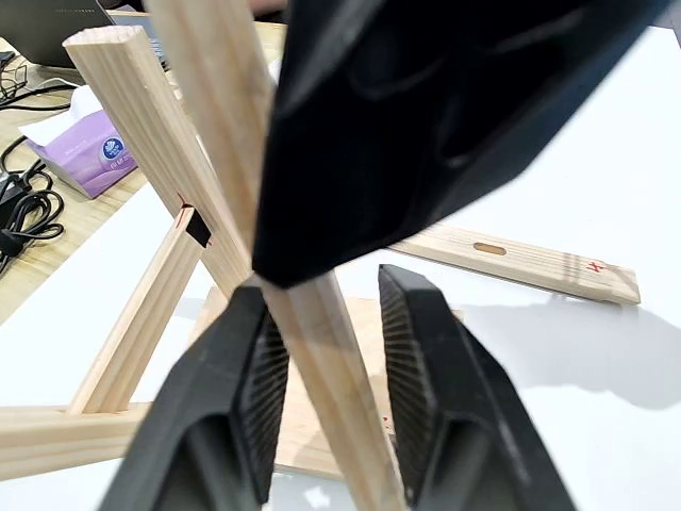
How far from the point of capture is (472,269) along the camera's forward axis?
34.5 centimetres

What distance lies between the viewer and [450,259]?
1.104 ft

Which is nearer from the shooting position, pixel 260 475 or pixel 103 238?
pixel 260 475

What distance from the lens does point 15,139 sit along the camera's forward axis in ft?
1.834

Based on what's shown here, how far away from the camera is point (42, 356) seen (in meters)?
0.323

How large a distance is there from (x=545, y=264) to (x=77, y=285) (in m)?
0.508

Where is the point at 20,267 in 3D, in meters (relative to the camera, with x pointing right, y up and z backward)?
(-0.395, -0.005, -0.395)

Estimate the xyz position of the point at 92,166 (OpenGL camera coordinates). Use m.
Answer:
(-0.321, 0.126, -0.417)

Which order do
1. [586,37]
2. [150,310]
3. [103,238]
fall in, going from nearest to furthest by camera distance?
[586,37]
[150,310]
[103,238]

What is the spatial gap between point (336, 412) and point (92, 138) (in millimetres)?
524

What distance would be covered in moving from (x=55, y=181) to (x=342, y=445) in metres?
0.601

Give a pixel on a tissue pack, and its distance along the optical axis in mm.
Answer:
(90,160), 419 mm

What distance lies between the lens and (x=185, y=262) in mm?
189

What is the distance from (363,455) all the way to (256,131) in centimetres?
8.5

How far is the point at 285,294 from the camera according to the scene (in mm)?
64

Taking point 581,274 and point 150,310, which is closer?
point 150,310

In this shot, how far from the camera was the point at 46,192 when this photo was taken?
45.8 cm

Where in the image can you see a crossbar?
(133, 320)

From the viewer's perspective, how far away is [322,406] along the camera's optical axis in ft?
0.271
